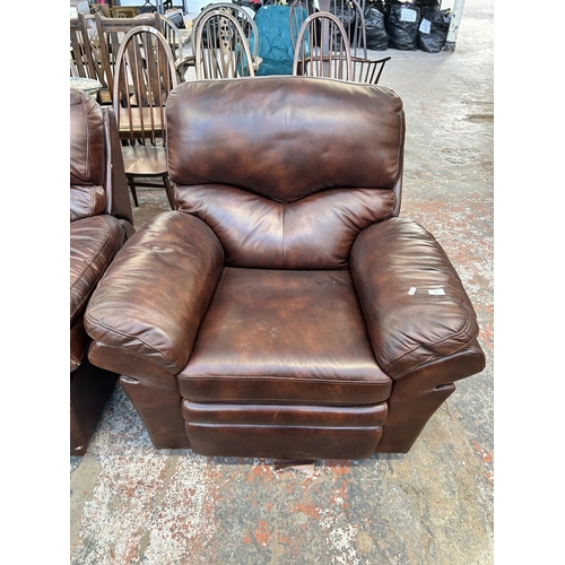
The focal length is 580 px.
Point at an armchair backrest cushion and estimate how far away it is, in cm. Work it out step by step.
Location: (286, 164)
Edge pixels: (168, 153), (401, 175)
Size in pixels = √((401 - 168)² + (175 - 153)²) = 234 px
Real size ≈ 73.9 cm
Distance = focal length · real size / size in pixels = 580 · 73.9 / 234 = 183.2 cm
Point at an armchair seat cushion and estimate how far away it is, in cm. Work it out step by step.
Location: (285, 341)
Edge pixels: (197, 339), (371, 348)
Size in pixels = √((371 - 197)² + (348 - 339)²) = 174 px
Real size ≈ 46.1 cm
Distance = focal length · real size / size in pixels = 580 · 46.1 / 174 = 153.7 cm
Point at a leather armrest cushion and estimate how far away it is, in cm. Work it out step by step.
Location: (409, 296)
Edge pixels: (382, 222), (434, 361)
Size in pixels = √((434 - 382)² + (361 - 222)²) = 148 px
Real size ≈ 39.0 cm
Distance = focal length · real size / size in pixels = 580 · 39.0 / 148 = 152.8 cm
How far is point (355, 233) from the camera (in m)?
1.883
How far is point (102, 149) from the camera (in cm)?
189.4
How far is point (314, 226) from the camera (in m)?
1.869
